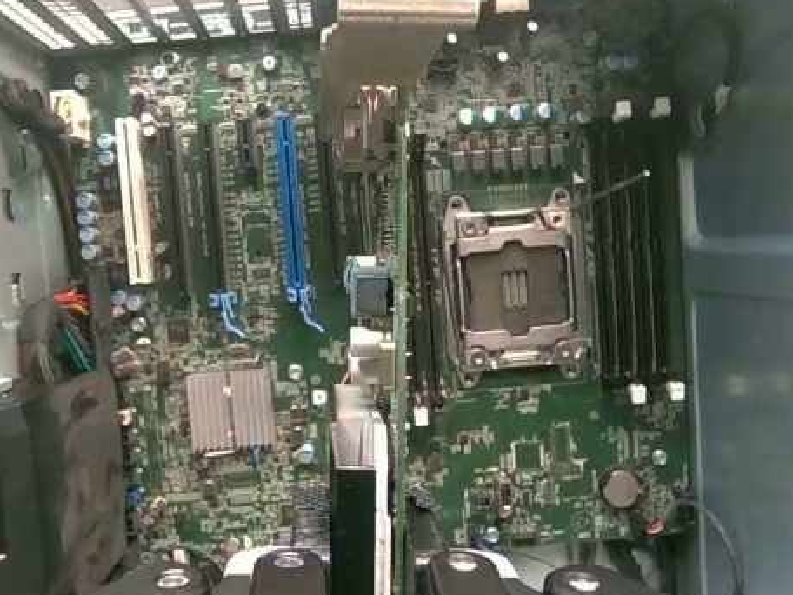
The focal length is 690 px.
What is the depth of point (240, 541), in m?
0.377
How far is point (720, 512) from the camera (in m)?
0.349
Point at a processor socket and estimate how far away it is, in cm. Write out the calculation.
Location: (515, 296)
Edge pixels: (509, 210), (521, 368)
Apparent span = sqrt((521 - 509)^2 + (368 - 210)^2) = 158 px
Physical span ≈ 8.4 cm
Distance = focal length * physical span / apparent span = 690 * 8.4 / 158 = 36.7 cm
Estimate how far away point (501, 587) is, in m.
0.100
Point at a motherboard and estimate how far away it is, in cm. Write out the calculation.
Location: (246, 233)
Edge pixels: (114, 338), (678, 240)
Apparent span = sqrt((678 - 114)^2 + (338 - 240)^2) = 572 px
Physical span ≈ 30.8 cm
Distance = focal length * physical span / apparent span = 690 * 30.8 / 572 = 37.2 cm
